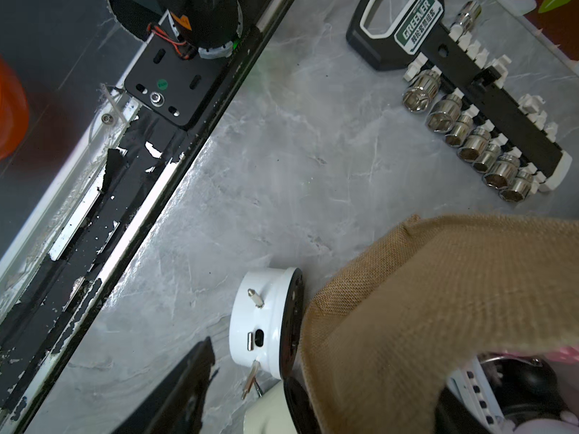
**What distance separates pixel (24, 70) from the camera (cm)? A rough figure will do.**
approximately 23 centimetres

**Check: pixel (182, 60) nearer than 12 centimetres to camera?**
no

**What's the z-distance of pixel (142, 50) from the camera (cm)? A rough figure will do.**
approximately 24 centimetres

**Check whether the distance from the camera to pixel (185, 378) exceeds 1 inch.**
yes

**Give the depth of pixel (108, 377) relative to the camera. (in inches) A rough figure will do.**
approximately 10 inches

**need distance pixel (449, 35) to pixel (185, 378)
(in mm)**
approximately 388 millimetres

